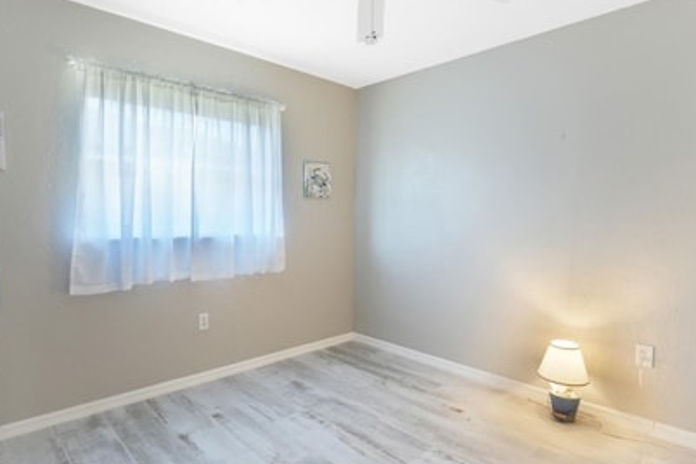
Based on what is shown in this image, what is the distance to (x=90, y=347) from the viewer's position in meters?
2.52

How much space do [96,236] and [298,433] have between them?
1596mm

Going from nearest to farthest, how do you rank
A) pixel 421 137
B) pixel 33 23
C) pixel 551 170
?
pixel 33 23 → pixel 551 170 → pixel 421 137

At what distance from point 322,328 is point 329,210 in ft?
3.44

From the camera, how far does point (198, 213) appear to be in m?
2.85

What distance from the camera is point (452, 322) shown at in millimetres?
3299

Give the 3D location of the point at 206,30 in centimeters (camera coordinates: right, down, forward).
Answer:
(-95, -137, 267)

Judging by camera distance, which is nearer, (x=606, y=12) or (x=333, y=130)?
(x=606, y=12)

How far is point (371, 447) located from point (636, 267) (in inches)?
69.6

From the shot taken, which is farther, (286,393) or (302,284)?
(302,284)

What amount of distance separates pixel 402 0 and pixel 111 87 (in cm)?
179

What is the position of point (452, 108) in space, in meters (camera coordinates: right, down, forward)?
(0.82, -0.99, 3.18)

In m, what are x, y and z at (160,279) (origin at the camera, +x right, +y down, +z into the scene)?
(-1.20, 0.29, 2.70)

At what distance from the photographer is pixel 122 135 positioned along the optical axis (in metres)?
2.46

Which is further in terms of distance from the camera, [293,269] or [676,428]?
[293,269]

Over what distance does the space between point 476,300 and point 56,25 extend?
127 inches

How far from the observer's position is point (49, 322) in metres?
2.37

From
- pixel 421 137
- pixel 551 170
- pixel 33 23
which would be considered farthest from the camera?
pixel 421 137

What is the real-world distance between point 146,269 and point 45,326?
568 mm

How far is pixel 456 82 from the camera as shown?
3.14 metres

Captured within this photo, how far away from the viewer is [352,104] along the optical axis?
3.89 meters

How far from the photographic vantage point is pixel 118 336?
2.62m

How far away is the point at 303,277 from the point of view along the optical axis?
3.61 metres
